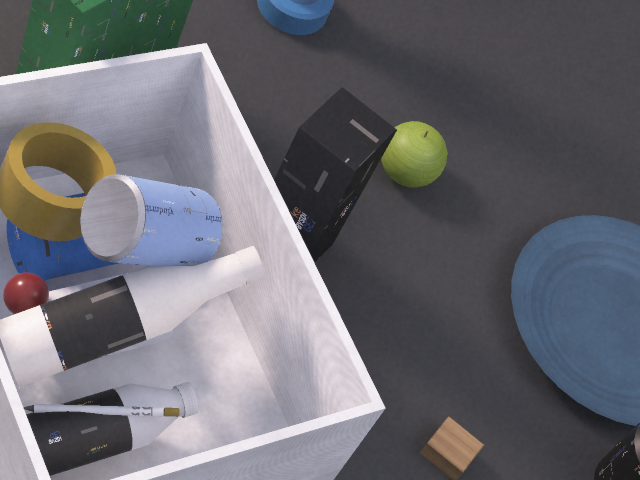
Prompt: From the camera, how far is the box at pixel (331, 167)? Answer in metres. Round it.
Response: 1.4m.

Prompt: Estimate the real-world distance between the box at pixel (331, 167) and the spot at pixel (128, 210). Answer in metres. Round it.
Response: 0.2m.

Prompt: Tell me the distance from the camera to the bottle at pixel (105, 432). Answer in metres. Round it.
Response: 1.4m.

